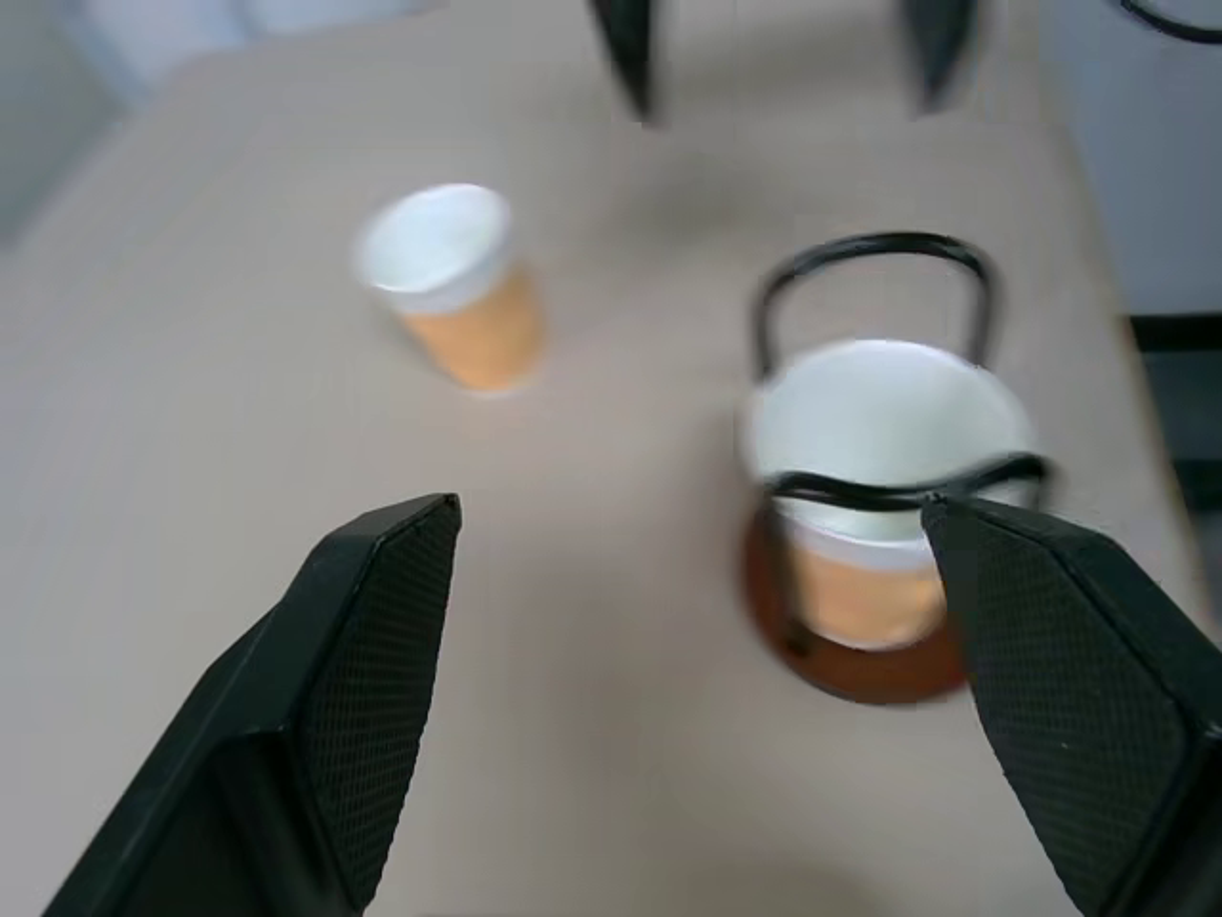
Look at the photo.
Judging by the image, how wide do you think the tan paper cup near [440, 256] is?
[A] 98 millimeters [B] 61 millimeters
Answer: B
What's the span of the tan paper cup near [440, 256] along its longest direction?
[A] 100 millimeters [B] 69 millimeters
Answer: A
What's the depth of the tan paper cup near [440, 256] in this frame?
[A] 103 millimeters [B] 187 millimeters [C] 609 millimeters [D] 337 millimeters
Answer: D
